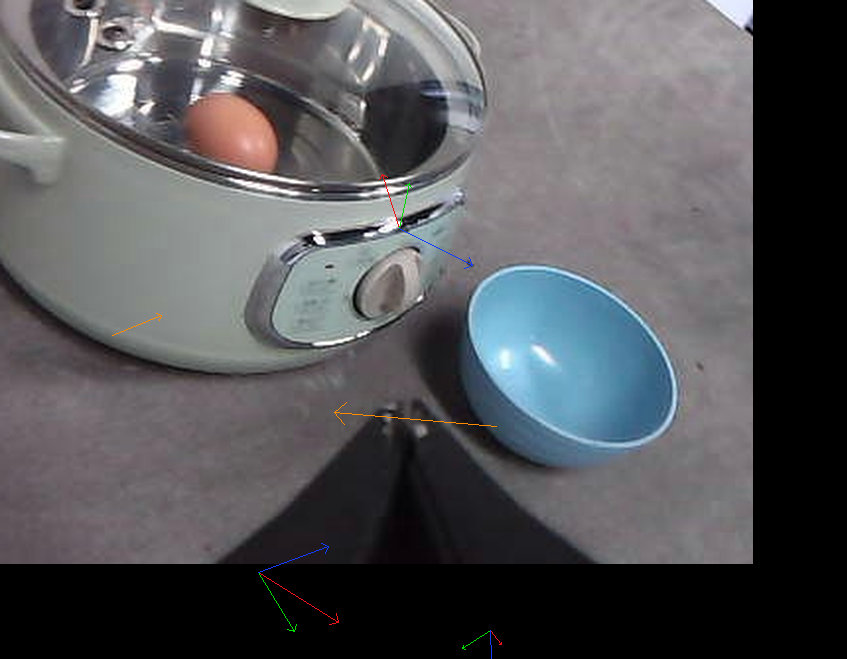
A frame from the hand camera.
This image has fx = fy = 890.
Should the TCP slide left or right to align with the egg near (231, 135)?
left
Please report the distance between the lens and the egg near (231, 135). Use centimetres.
about 45.6 centimeters
